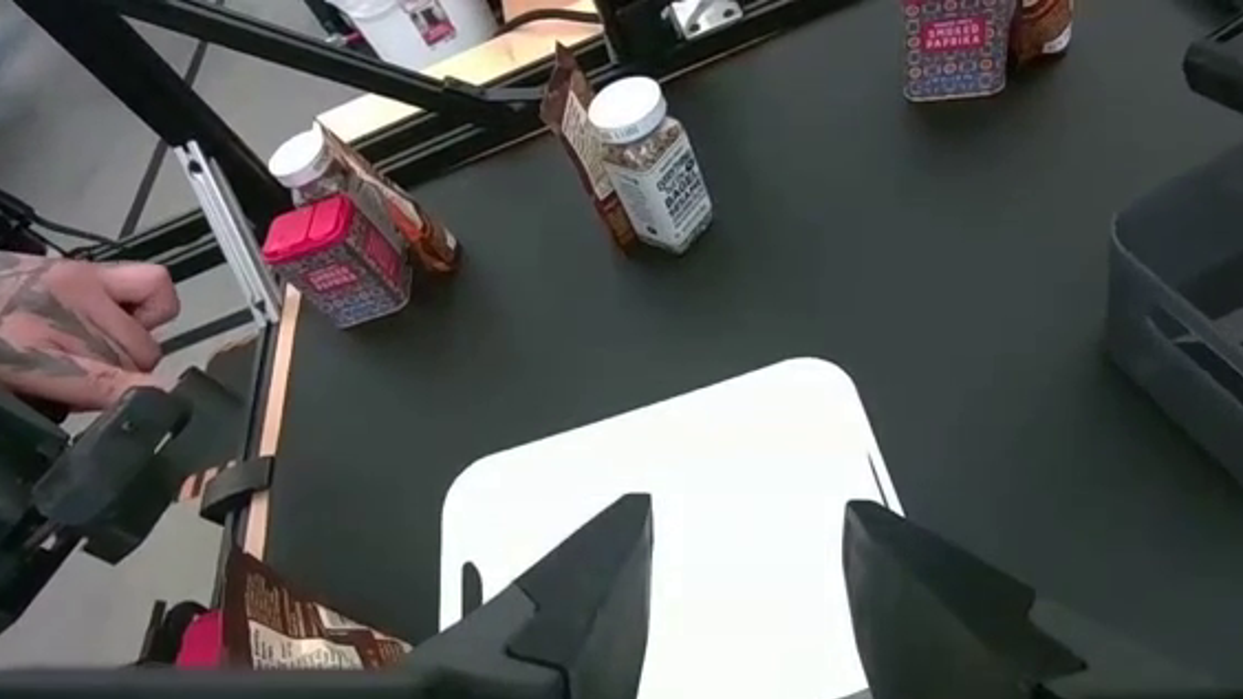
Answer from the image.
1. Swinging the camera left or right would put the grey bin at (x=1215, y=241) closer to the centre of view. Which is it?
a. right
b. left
a
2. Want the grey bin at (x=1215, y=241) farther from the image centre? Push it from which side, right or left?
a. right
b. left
b
